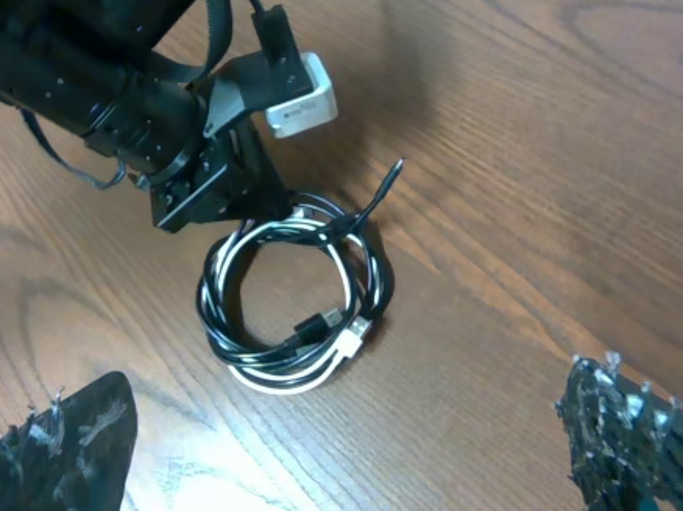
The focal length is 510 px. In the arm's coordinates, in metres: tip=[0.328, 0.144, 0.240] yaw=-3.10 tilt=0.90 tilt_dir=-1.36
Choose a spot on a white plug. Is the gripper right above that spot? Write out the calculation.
White plug: pixel (303, 112)
Going straight down, the gripper lands at: (417, 463)
Gap right in the picture ≈ -0.047 m
Gap up in the picture ≈ 0.181 m
Picture right, in the arm's axes = (cos(yaw), sin(yaw)) = (cos(-3.10), sin(-3.10)) = (-0.999, -0.042)
Picture up, in the arm's axes = (-sin(yaw), cos(yaw)) = (0.042, -0.999)
Move = gap right * picture right + gap up * picture up = -0.047 * (-0.999, -0.042) + 0.181 * (0.042, -0.999) = (0.055, -0.179) m
Target = tip + move = (0.328, 0.144) + (0.055, -0.179) = (0.383, -0.035) m
Length of the move = sqrt(0.055^2 + (-0.179)^2) = 0.187 m
Lined up (within 0.02 m)? 0.187 >= 0.02, so no
